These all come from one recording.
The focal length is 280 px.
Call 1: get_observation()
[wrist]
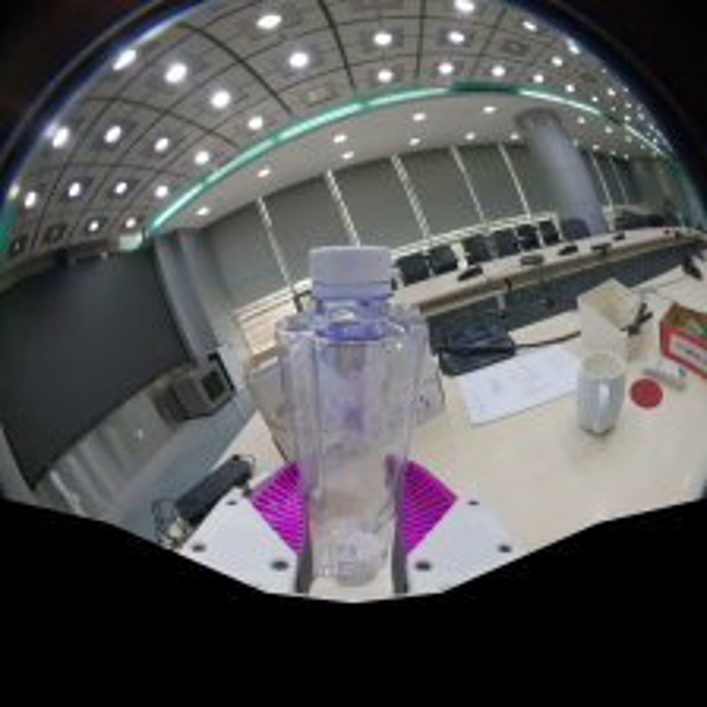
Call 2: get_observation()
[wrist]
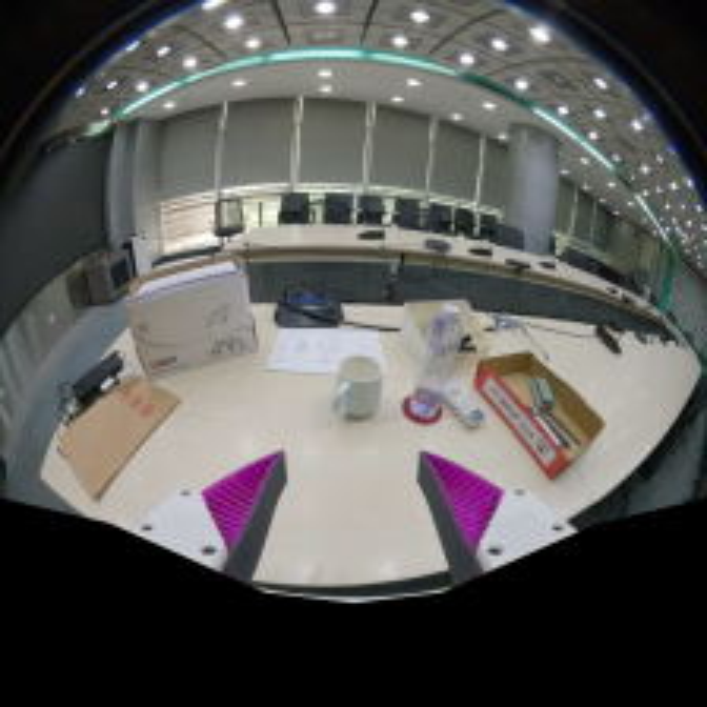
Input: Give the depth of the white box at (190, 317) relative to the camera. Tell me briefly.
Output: Looks like 55 centimetres.
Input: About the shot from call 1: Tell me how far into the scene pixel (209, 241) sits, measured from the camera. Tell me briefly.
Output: 467 centimetres, roughly.
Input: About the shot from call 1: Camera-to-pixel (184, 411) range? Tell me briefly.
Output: 363 centimetres, roughly.
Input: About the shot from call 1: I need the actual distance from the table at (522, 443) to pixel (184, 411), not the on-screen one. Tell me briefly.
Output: Straight line: 446 centimetres.
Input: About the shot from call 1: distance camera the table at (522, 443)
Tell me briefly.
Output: Maybe 35 centimetres.
